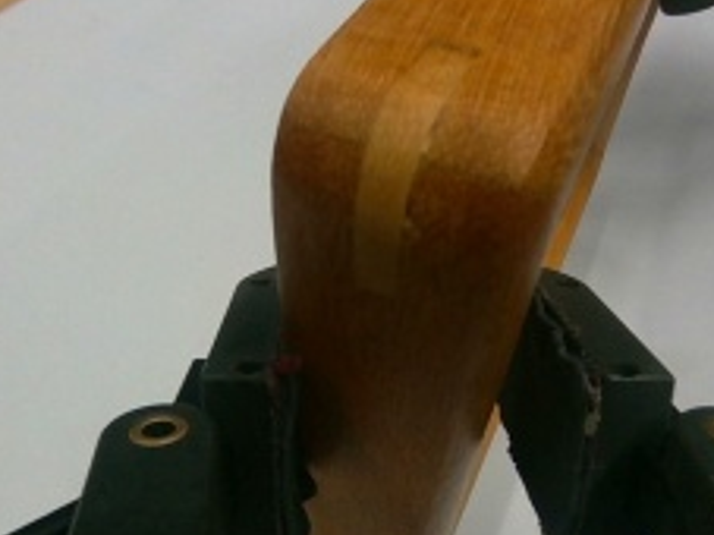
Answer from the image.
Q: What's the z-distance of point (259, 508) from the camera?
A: 7.7 centimeters
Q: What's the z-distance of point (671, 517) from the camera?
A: 6.9 centimeters
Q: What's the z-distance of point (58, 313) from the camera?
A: 23.2 centimeters
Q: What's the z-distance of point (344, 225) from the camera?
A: 6.5 centimeters
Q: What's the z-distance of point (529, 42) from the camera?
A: 6.7 centimeters
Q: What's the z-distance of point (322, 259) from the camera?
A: 6.9 centimeters
